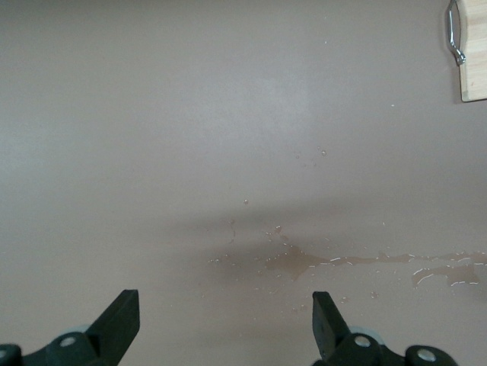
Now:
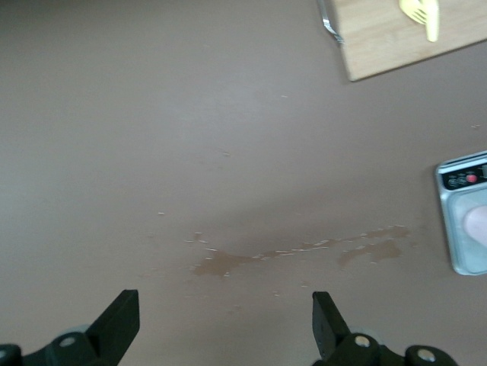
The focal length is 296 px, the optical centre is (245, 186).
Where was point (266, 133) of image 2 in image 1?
[368, 138]
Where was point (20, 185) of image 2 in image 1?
[110, 149]
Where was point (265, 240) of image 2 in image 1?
[345, 245]
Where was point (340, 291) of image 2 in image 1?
[409, 308]
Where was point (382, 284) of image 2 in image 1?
[452, 308]
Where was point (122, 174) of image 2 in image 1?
[215, 155]
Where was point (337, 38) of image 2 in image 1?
[460, 56]
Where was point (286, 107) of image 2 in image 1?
[393, 116]
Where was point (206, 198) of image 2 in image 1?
[295, 193]
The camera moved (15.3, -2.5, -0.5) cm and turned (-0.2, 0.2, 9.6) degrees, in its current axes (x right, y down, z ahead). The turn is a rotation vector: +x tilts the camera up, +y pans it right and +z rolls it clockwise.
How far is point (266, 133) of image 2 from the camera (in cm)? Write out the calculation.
Match in image 1: (368, 138)
Lens distortion: small
Without the rotation = (368, 138) rotated by (0.2, -0.2, -9.6) degrees = (357, 117)
Parallax in x = 357 − 266 = 91 px
Pixels from centre = 357 − 245 = 112 px
Depth = (focal length × move right − pixels from centre × move ahead) / parallax = (296 × 15.3 − 112 × (-0.5)) / 91 = (4528.8 − (-56)) / 91 = 4584.8 / 91 = 50.4 cm
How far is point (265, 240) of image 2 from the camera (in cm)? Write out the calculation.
Match in image 1: (345, 245)
Lens distortion: small
Without the rotation = (345, 245) rotated by (0.2, -0.2, -9.6) degrees = (352, 226)
Parallax in x = 352 − 265 = 87 px
Pixels from centre = 352 − 245 = 107 px
Depth = (focal length × move right − pixels from centre × move ahead) / parallax = (296 × 15.3 − 107 × (-0.5)) / 87 = (4528.8 − (-53.5)) / 87 = 4582.3 / 87 = 52.7 cm
